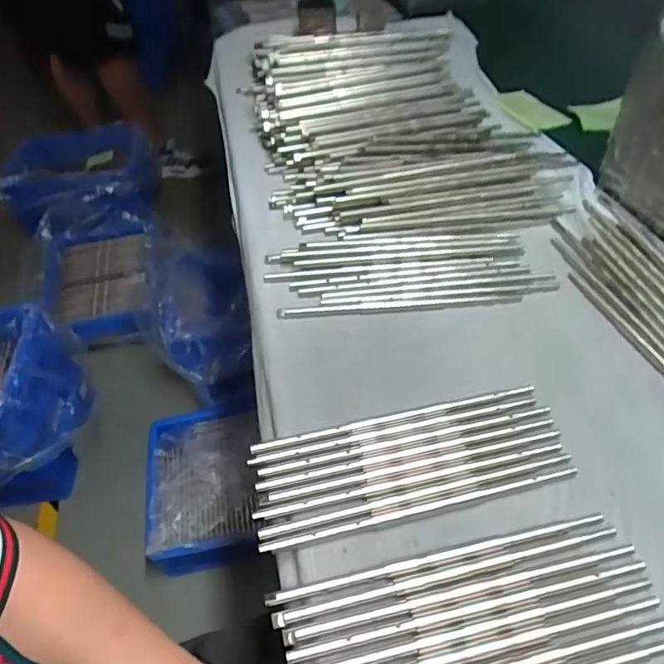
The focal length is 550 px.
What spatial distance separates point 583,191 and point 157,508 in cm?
88.9

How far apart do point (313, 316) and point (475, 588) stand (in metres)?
0.248

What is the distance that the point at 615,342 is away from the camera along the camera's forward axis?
0.430m

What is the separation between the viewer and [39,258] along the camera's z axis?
4.783ft

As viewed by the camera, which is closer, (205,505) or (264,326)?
(264,326)

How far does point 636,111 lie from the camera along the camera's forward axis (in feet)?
1.608

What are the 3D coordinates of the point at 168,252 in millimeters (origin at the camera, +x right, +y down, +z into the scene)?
(-383, -186, 1281)

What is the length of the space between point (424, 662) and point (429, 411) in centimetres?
16.0

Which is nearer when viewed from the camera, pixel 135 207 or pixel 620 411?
pixel 620 411

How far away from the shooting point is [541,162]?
1.917 feet

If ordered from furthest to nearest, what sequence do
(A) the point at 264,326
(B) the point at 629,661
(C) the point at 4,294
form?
(C) the point at 4,294
(A) the point at 264,326
(B) the point at 629,661

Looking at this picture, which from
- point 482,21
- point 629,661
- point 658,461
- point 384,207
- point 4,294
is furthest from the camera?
point 4,294

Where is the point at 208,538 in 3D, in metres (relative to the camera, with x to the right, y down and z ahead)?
(-0.222, 0.372, 0.983)

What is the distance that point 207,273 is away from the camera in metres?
1.275

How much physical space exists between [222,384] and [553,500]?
2.911ft

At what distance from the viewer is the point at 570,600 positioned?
1.026 ft

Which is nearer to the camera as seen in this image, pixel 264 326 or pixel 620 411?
pixel 620 411

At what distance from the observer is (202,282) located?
128.3cm

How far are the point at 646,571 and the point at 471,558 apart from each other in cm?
10.1

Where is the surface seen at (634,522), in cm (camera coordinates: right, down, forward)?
(18.9, 11.9, 34.0)

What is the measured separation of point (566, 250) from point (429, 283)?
138mm

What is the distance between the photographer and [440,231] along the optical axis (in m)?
0.519

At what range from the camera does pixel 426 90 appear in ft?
1.988
